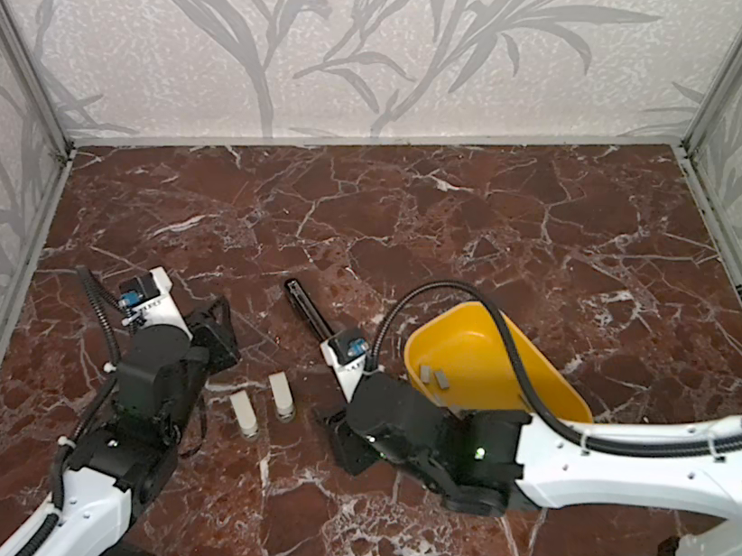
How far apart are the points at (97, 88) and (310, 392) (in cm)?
65.9
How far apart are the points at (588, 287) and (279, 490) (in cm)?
55.9
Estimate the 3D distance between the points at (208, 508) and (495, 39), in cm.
83.5
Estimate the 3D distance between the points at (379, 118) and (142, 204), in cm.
45.7
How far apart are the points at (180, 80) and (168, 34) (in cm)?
9.6
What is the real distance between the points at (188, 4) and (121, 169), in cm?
33.2
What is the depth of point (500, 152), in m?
1.229
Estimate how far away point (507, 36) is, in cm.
111.2
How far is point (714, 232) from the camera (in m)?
1.147
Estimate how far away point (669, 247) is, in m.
1.097
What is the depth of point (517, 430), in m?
0.575
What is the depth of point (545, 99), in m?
1.220
